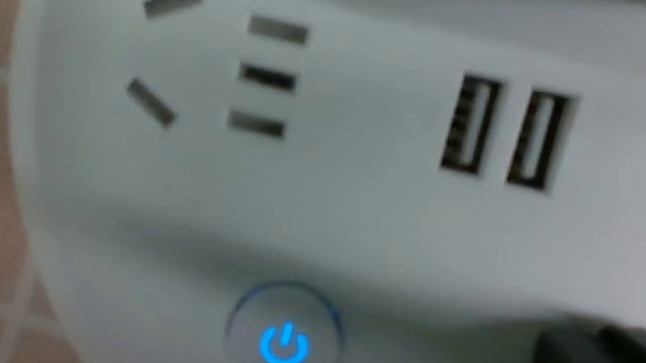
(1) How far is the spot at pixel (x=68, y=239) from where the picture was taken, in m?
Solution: 0.125 meters
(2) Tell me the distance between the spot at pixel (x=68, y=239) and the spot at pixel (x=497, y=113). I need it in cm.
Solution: 6.0 centimeters
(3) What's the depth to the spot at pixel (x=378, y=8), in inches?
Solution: 4.6 inches
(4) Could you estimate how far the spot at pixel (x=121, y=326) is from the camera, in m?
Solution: 0.128 meters
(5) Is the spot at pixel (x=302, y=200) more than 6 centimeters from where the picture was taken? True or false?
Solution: True
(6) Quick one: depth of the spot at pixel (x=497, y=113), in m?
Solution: 0.122 meters
